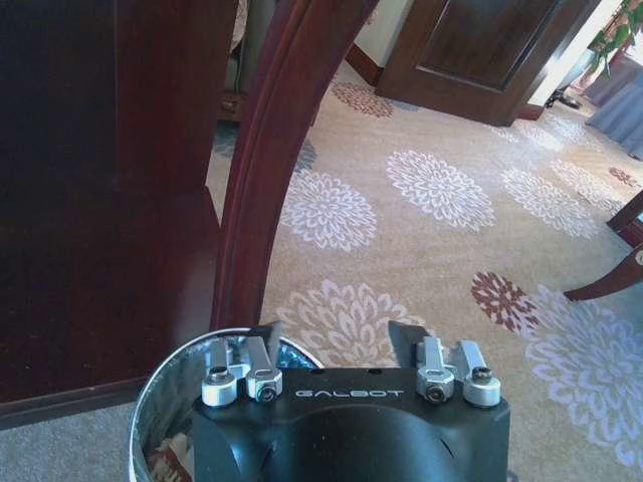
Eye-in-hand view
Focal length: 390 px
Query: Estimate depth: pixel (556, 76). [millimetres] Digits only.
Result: 2301
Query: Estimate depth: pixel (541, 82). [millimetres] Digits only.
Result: 2043
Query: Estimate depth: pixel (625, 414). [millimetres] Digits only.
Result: 945
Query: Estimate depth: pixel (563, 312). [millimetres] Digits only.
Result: 1149
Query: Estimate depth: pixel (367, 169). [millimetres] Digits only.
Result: 1351
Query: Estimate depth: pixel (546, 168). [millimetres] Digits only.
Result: 1954
